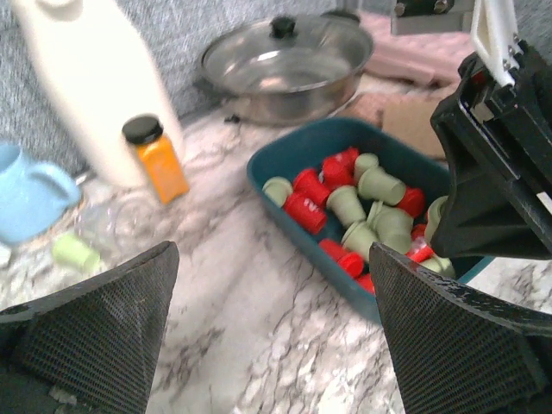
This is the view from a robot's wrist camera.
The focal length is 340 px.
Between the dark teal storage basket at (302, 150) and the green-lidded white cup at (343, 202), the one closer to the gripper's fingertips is the green-lidded white cup.
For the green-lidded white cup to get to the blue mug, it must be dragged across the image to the left.
